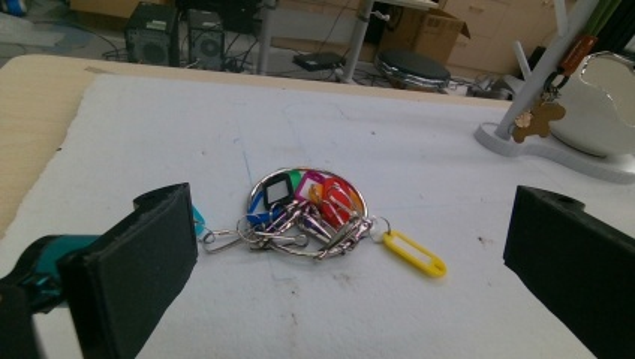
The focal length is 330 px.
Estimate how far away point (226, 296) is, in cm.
17.3
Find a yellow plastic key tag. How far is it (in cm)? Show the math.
Location: (411, 250)
Edges: (384, 234), (444, 273)
Span in pixels = √((444 − 384)² + (273 − 234)²) = 72 px
Physical span ≈ 4.7 cm
Distance = focal length × physical span ÷ span in pixels = 330 × 4.7 ÷ 72 = 21.5 cm
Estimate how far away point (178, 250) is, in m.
0.079
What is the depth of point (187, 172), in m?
0.242
